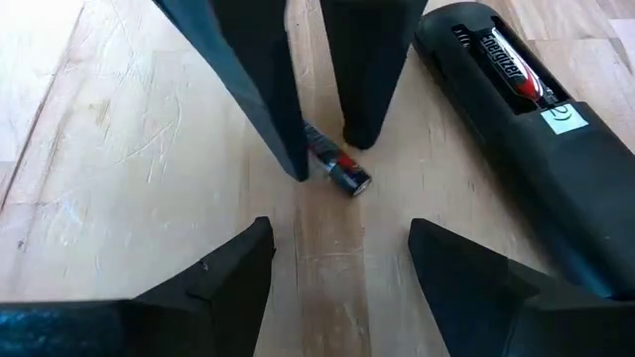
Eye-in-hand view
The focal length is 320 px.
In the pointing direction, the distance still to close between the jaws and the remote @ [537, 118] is 0.015 m.
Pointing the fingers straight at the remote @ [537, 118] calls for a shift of 0.066 m to the right and 0.037 m up.
